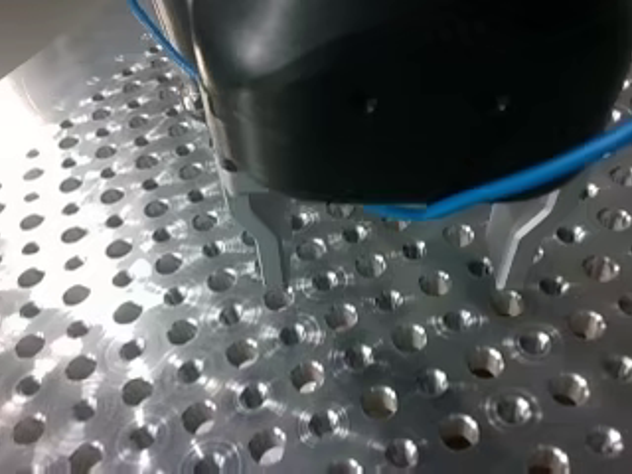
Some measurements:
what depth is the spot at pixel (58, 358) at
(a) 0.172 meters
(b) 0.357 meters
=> (a)
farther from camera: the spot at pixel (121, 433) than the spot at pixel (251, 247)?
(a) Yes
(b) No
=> (b)
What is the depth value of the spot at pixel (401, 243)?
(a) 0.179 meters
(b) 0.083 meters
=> (a)
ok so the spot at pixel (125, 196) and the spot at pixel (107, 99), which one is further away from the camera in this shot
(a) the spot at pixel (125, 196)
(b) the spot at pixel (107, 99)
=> (b)
